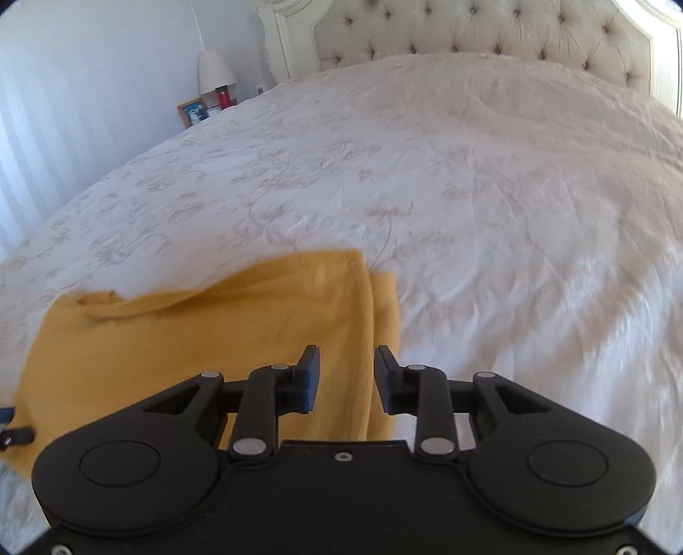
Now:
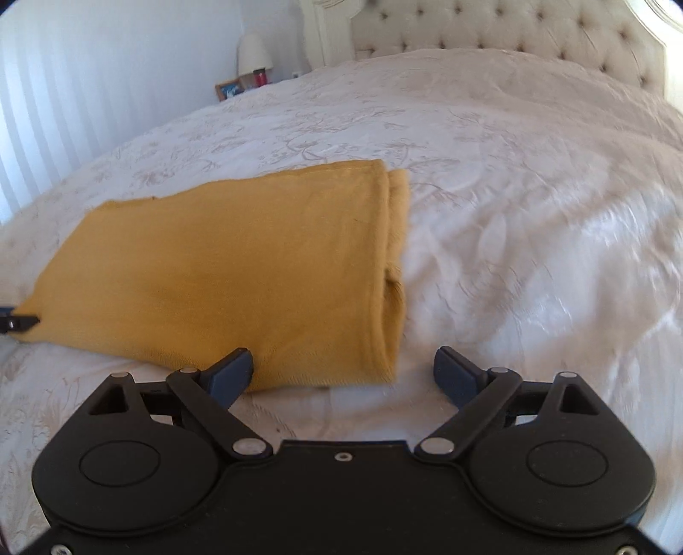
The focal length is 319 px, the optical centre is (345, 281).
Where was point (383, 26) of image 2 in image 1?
[349, 32]
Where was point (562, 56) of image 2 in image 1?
[543, 55]
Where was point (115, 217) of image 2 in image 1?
[76, 319]
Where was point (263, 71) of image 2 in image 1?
[225, 89]
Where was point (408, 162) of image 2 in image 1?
[393, 245]
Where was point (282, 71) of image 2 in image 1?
[246, 86]
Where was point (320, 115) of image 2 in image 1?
[286, 156]
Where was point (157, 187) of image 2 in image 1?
[115, 271]
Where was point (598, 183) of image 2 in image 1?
[610, 255]
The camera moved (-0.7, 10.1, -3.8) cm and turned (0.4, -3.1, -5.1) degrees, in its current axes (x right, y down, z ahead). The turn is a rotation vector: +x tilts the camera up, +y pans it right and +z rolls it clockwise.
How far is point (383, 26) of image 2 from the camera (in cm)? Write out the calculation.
In image 1: (349, 32)
Lens distortion: too large to triangulate
Depth ≈ 96.7 cm
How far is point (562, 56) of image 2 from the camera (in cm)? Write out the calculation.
In image 1: (543, 55)
Lens distortion: too large to triangulate
Depth ≈ 66.3 cm
